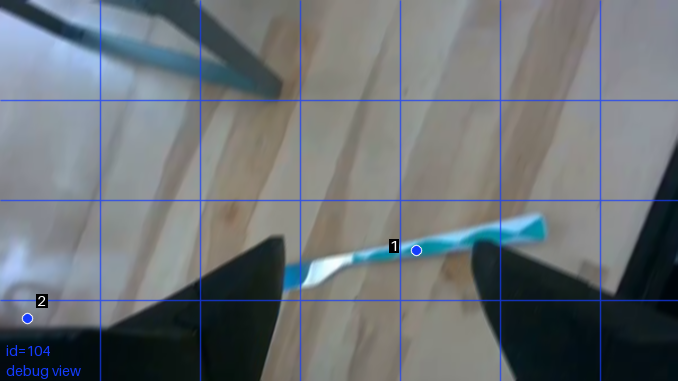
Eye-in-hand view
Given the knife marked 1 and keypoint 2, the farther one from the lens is keypoint 2.
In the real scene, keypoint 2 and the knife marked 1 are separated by 13.2 inches, point to point.
